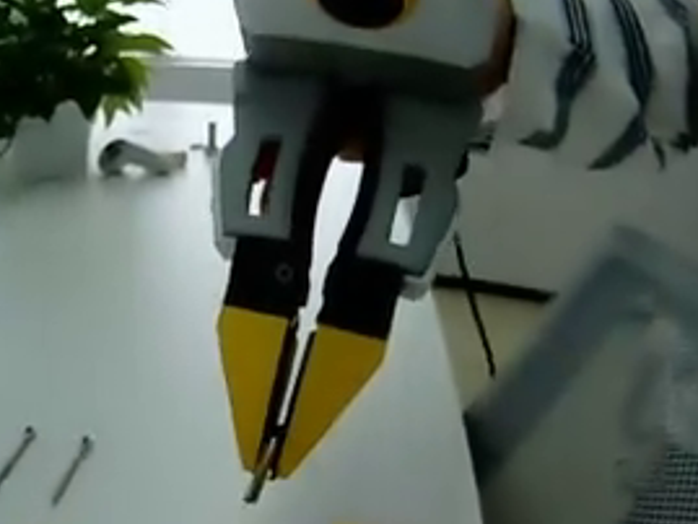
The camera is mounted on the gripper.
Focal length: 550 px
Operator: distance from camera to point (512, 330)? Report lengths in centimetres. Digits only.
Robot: 225.5
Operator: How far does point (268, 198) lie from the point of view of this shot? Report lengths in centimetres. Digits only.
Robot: 16.5
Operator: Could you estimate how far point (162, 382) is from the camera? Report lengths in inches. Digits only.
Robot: 13.1
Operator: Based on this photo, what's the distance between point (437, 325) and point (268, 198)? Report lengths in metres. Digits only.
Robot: 0.331
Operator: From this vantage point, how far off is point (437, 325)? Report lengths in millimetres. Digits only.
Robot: 471
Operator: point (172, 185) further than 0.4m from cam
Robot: Yes
